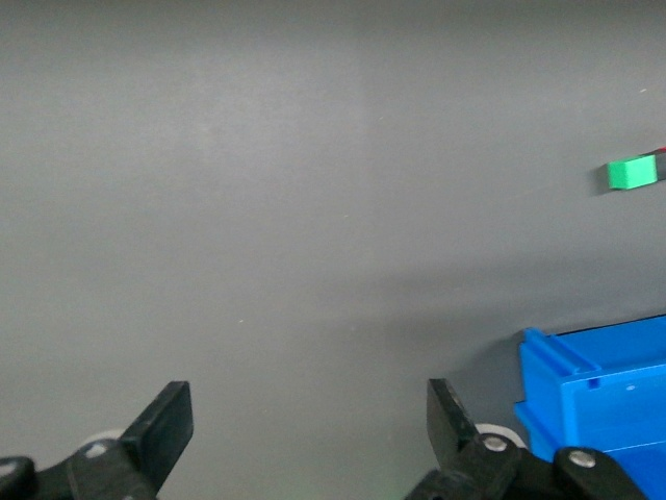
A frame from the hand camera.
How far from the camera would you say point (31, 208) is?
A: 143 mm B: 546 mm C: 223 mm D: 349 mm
B
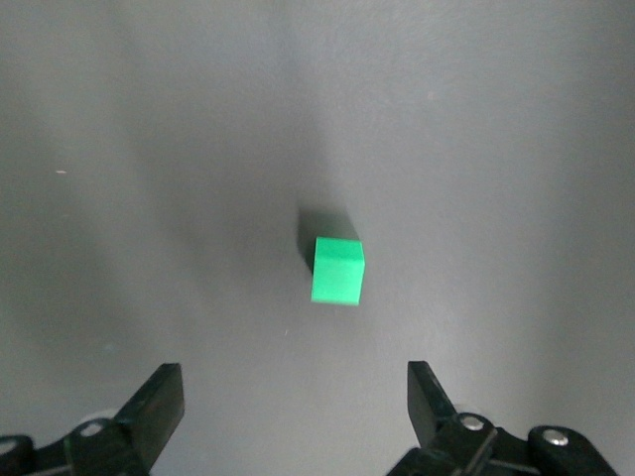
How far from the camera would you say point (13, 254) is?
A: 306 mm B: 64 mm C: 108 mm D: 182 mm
A
